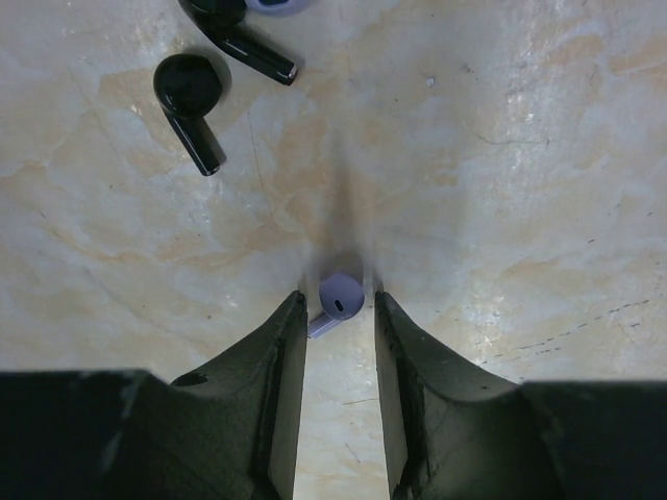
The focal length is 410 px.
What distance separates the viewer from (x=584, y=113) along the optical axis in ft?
0.365

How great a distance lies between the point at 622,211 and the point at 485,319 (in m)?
0.059

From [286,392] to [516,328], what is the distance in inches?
4.24

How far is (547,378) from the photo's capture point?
0.175m

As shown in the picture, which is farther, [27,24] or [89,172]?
[89,172]

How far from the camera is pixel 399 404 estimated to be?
0.078 meters

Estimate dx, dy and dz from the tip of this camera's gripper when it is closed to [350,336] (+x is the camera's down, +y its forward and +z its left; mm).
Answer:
(15, 14, -4)

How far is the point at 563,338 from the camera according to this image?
16.1 centimetres

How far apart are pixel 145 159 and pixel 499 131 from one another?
10.5 cm

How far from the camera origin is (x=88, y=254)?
0.472ft

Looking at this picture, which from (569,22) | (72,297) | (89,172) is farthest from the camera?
(72,297)

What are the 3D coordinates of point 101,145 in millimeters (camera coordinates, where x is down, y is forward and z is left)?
(-31, 120, 71)

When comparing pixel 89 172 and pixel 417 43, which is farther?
pixel 89 172

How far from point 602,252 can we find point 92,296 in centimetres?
18.6

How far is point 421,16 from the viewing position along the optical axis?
0.325 ft

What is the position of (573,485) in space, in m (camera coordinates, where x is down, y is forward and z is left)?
(0.017, 0.029, -0.017)

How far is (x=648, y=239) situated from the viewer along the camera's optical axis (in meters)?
0.133

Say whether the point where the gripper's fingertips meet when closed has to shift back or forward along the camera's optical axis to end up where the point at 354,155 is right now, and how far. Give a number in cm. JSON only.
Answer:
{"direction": "back", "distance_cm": 2.9}

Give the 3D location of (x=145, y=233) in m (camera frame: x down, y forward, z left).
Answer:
(-0.006, 0.138, 0.066)

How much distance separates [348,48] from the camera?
0.104 m

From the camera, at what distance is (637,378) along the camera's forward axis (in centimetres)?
17.3

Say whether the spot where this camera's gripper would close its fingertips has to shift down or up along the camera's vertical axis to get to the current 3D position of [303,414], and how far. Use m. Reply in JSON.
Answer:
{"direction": "down", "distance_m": 0.059}

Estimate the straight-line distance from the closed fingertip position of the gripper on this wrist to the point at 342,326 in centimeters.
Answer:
1.5

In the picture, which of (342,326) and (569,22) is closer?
(569,22)

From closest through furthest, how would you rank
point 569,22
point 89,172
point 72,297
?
point 569,22, point 89,172, point 72,297

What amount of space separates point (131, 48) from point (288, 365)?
0.296ft

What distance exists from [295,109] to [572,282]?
11.3 cm
